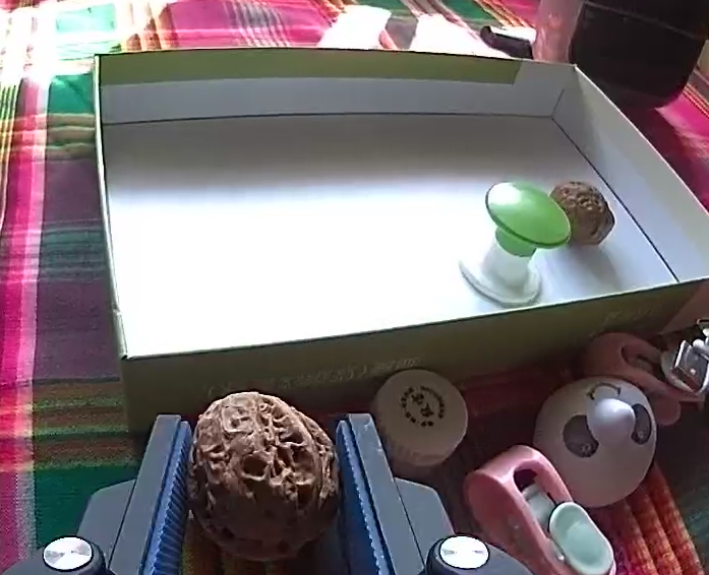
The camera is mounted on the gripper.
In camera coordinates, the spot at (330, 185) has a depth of 247 mm.
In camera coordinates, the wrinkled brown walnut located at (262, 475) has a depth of 98 mm.
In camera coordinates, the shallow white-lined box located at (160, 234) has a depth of 210 mm.
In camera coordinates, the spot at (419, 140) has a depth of 281 mm.
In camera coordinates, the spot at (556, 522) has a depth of 150 mm.
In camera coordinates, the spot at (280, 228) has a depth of 225 mm.
